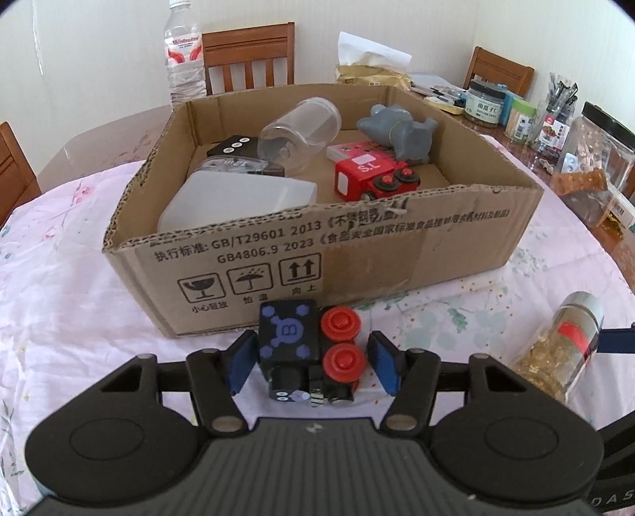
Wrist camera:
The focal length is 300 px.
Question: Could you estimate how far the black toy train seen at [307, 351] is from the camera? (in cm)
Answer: 12.8 cm.

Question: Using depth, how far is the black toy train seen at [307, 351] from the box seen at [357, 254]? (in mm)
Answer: 52 mm.

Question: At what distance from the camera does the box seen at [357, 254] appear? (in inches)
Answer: 5.6 in.

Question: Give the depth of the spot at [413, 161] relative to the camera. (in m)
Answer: 0.247 m.

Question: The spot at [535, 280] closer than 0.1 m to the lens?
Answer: No.

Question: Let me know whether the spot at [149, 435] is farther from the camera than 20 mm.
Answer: Yes.

